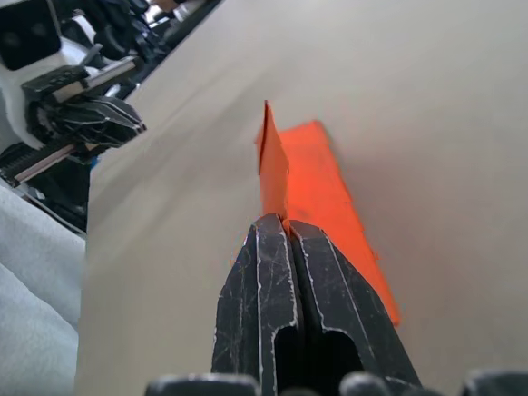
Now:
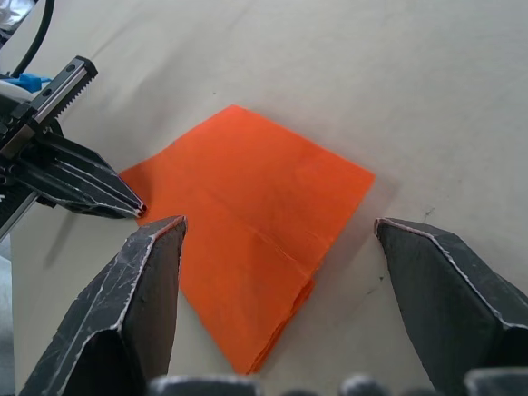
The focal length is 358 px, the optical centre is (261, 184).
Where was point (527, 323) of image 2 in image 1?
on the gripper
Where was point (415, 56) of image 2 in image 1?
[513, 191]
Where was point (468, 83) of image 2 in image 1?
out of view
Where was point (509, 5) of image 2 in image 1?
out of view
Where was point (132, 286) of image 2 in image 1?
on the gripper
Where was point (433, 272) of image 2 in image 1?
on the gripper
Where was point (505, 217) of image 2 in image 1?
out of view
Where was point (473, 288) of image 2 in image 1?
on the gripper
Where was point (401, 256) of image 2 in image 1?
on the gripper
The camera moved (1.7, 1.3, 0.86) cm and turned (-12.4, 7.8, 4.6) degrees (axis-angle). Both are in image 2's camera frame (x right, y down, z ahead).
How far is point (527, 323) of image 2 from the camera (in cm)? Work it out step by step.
Same point in image 1: it moves with the camera, so can't triangulate
Depth by eye ~ 5.8 cm
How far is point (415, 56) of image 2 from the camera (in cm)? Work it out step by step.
Same point in image 1: (513, 191)
Lens distortion: small
Corrected for the turn = (513, 191) rotated by (12.4, -7.8, -4.6) degrees = (448, 98)
Shift in y = 98 - 56 = 42 px
Pixels from centre = 98 - 184 = -86 px
Depth = (focal length * move down - pixels from centre * move ahead) / shift = (358 * 1.3 - (-86) * 0.86) / 42 = (465.4 - (-73.96)) / 42 = 539.36 / 42 = 12.8 cm
